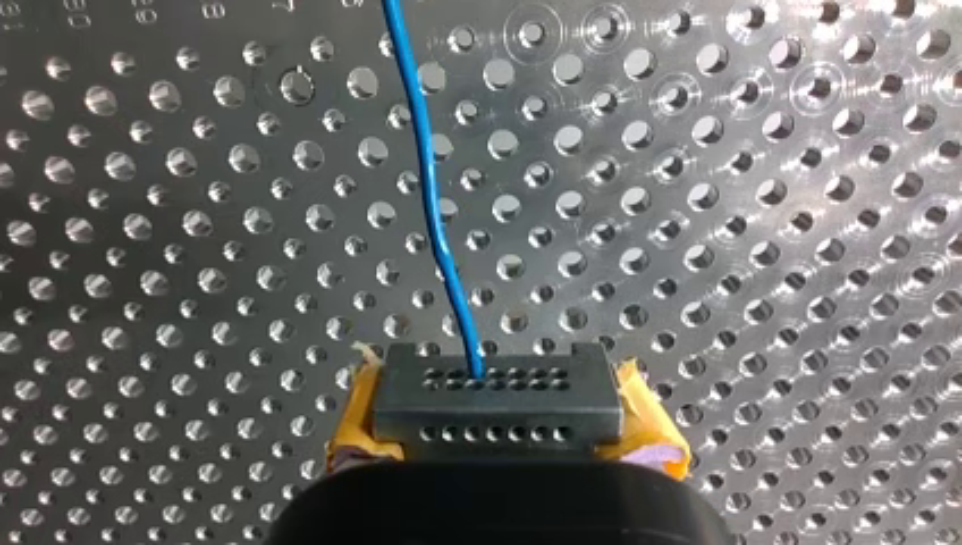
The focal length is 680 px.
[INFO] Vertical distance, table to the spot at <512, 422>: 11.6 centimetres
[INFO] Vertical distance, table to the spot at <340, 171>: 0.0 centimetres
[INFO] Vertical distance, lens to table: 20.6 centimetres
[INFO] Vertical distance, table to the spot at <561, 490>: 14.5 centimetres
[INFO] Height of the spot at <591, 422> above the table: 11.4 centimetres
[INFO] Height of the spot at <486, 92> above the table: 0.0 centimetres
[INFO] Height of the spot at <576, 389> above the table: 10.9 centimetres
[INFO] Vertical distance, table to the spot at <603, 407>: 11.3 centimetres
